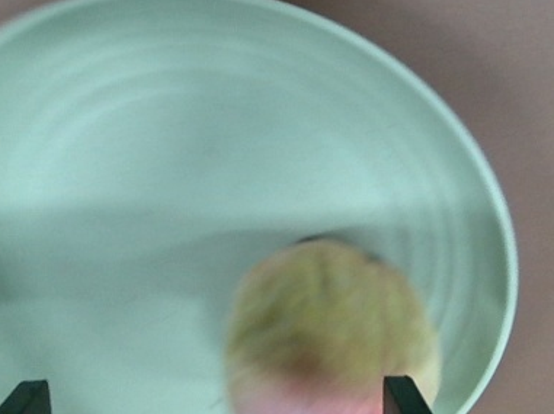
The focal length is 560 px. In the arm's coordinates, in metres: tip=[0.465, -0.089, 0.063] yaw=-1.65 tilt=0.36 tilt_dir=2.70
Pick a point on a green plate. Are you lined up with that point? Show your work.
Green plate: pixel (130, 143)
Where the gripper would land: (234, 318)
Error right in the picture ≈ -0.042 m
Error up in the picture ≈ 0.050 m
Picture right, in the arm's axes = (cos(yaw), sin(yaw)) = (cos(-1.65), sin(-1.65)) = (-0.079, -0.997)
Picture up, in the arm's axes = (-sin(yaw), cos(yaw)) = (0.997, -0.079)
Move = error right × picture right + error up × picture up = -0.042 × (-0.079, -0.997) + 0.050 × (0.997, -0.079) = (0.053, 0.038) m
New position = tip + move = (0.465, -0.089) + (0.053, 0.038) = (0.518, -0.051) m
Length of the move = √(0.053² + 0.038²) = 0.065 m
Lined up (within 0.02 m)? 0.065 ≥ 0.02, so no
